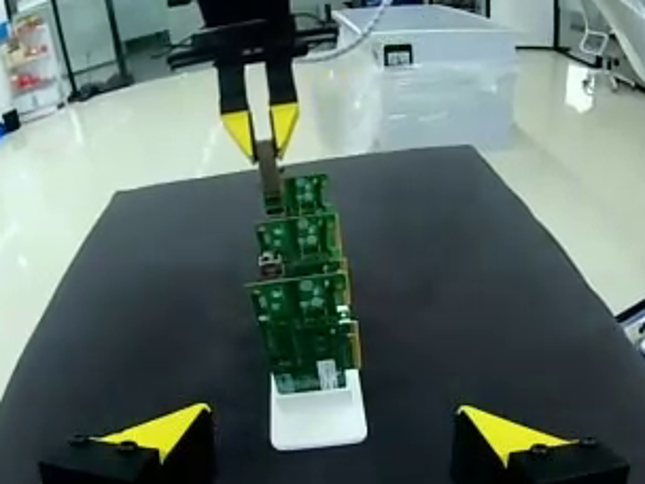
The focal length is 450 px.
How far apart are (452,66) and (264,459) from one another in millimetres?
2435

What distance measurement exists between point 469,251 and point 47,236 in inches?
103.28

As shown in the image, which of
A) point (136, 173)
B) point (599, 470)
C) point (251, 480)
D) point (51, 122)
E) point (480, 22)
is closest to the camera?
point (599, 470)

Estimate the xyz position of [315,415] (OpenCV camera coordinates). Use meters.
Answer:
(-0.007, 0.147, 0.361)

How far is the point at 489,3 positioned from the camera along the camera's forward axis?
15.694 ft

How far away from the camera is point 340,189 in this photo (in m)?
0.714

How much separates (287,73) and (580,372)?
373 millimetres

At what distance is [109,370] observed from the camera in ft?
1.408

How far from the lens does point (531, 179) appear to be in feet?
7.676

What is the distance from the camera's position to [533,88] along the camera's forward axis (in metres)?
3.866

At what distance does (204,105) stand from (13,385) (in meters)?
4.022

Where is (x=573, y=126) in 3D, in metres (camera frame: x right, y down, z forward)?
(1.931, -0.906, 2.982)

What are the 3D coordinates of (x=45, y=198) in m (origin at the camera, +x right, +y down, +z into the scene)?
(-2.053, -0.324, 2.844)

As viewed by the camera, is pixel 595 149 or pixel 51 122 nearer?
pixel 595 149

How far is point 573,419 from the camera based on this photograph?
1.050 feet

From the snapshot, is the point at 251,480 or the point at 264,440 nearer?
the point at 251,480

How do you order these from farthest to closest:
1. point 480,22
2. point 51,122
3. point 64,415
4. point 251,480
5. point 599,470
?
point 51,122 > point 480,22 > point 64,415 > point 251,480 > point 599,470

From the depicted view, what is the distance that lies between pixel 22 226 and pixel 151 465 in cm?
319.2

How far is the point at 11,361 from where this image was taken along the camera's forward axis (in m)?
1.543

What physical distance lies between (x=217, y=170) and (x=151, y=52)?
3.368 metres

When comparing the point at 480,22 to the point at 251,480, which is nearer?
the point at 251,480

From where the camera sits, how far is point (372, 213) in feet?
2.101

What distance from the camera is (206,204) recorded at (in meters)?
0.723
